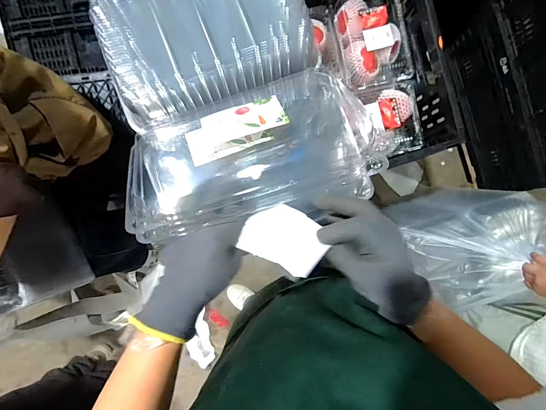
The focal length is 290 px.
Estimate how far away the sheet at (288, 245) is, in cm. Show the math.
Edge pixels: (248, 218), (322, 258)
True size ≈ 9.0 cm
Apparent size = √((322 - 248)² + (258 - 218)²) = 84 px
Depth = focal length × true size / apparent size = 290 × 9.0 / 84 = 31.1 cm
